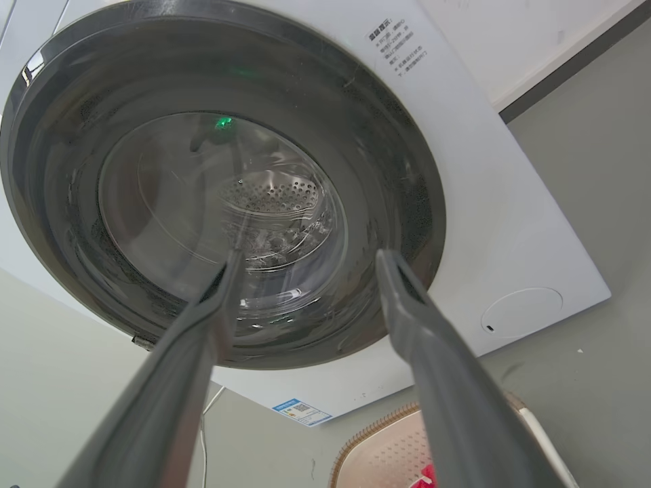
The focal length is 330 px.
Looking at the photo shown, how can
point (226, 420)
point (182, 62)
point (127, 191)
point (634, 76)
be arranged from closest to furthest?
point (182, 62) < point (127, 191) < point (634, 76) < point (226, 420)

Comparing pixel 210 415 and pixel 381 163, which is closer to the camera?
pixel 381 163

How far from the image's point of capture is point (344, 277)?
439 millimetres

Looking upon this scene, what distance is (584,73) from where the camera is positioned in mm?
814

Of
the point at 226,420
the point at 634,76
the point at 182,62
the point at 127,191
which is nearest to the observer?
the point at 182,62

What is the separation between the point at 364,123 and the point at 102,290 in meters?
0.410

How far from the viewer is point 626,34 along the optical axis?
2.592 ft

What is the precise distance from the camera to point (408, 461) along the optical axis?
0.531 m

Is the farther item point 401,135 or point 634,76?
point 634,76

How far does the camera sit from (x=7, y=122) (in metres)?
0.290

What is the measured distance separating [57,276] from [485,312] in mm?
604

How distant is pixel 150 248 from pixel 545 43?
39.75 inches

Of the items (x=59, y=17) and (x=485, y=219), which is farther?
(x=485, y=219)

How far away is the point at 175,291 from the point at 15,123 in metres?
0.279

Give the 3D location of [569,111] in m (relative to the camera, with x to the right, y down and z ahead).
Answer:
(0.557, -0.303, 0.779)

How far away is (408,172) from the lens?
1.060ft

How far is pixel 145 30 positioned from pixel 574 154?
79.5 cm

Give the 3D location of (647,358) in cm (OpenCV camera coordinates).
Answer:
(41.8, 14.9, 44.2)

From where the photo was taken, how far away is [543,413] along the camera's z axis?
0.490 m

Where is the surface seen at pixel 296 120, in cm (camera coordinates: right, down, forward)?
(-2.7, -11.3, 30.4)

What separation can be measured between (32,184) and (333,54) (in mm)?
340

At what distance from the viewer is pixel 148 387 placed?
0.225 feet

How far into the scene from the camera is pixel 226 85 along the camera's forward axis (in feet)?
0.935
